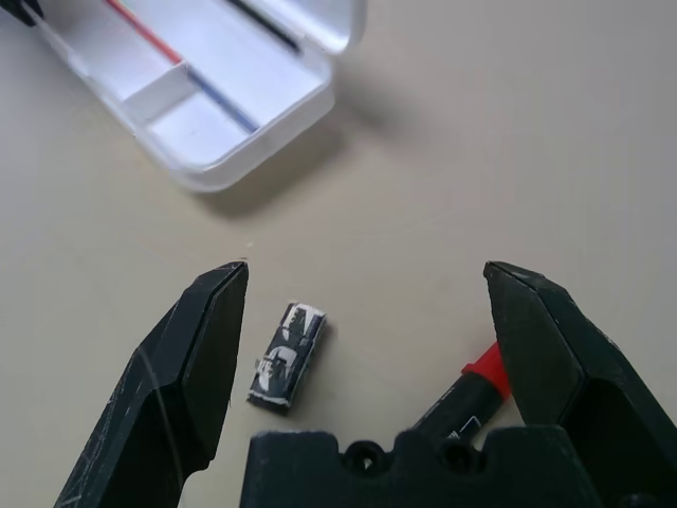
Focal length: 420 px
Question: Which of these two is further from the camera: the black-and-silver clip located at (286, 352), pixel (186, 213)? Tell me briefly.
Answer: Pixel (186, 213).

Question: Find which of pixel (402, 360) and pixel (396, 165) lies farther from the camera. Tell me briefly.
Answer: Pixel (396, 165) is more distant.

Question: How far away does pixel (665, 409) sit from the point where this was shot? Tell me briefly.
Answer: It's about 16.5cm away.

